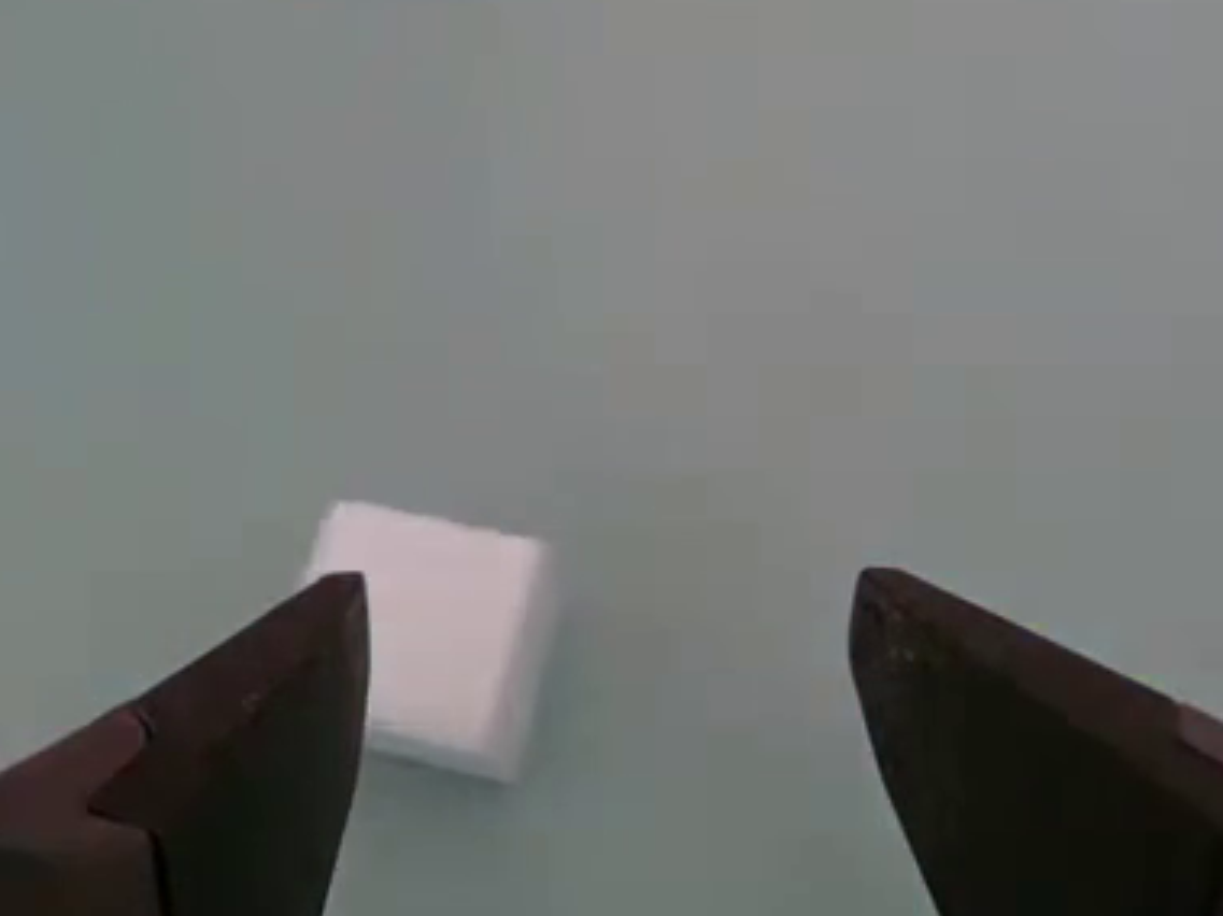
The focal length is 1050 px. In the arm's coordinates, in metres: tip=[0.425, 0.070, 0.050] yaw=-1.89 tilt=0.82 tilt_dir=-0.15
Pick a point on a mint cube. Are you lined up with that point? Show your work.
Mint cube: pixel (430, 640)
Going straight down, the gripper lands at: (639, 710)
Error right in the image ≈ -0.026 m
Error up in the image ≈ 0.005 m
Image right, in the arm's axes = (cos(yaw), sin(yaw)) = (cos(-1.89), sin(-1.89)) = (-0.314, -0.949)
Image up, in the arm's axes = (-sin(yaw), cos(yaw)) = (0.949, -0.314)
Move = error right × image right + error up × image up = -0.026 × (-0.314, -0.949) + 0.005 × (0.949, -0.314) = (0.013, 0.023) m
New position = tip + move = (0.425, 0.070) + (0.013, 0.023) = (0.438, 0.093) m
Distance to move = √(0.013² + 0.023²) = 0.026 m
Lined up (within 0.02 m)? 0.026 ≥ 0.02, so no
